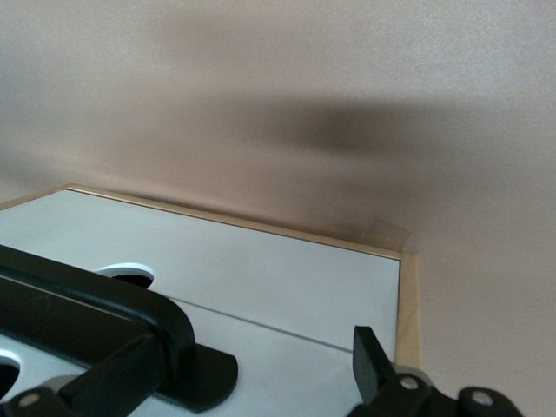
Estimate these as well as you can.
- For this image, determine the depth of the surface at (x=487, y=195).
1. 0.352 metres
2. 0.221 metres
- 2.
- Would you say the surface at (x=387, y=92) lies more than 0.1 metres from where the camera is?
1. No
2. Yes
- 2.
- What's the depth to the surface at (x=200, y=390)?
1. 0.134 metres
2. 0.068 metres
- 1.
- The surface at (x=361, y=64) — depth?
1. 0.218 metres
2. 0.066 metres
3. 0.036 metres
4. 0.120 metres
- 1.
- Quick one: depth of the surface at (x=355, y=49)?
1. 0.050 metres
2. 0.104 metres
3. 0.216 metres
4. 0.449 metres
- 3.
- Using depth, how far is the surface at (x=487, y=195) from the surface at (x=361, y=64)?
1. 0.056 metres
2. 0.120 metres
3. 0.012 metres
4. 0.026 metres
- 2.
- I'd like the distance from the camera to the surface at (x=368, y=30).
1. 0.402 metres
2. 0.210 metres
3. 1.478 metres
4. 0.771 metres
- 2.
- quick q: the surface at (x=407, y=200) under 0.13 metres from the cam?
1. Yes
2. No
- 2.
